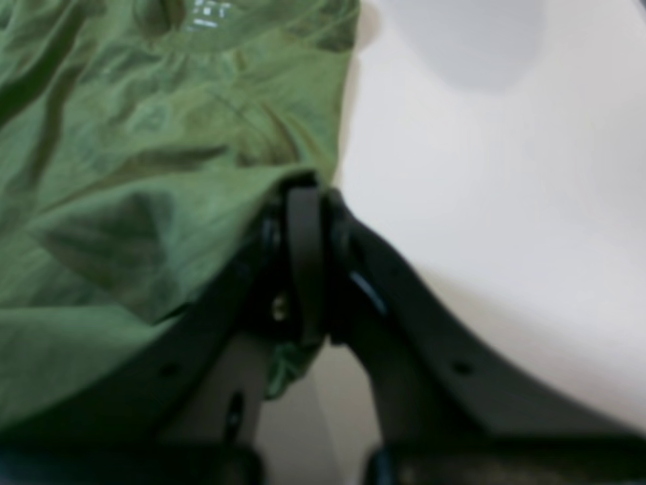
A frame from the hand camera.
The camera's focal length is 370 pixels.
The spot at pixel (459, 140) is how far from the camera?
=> approximately 211 mm
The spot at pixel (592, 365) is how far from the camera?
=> approximately 168 mm
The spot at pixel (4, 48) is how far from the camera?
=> approximately 271 mm
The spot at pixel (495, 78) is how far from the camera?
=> approximately 219 mm
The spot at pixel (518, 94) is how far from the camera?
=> approximately 214 mm
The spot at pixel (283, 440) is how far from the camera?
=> approximately 177 mm
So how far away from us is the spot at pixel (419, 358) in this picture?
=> approximately 61 mm
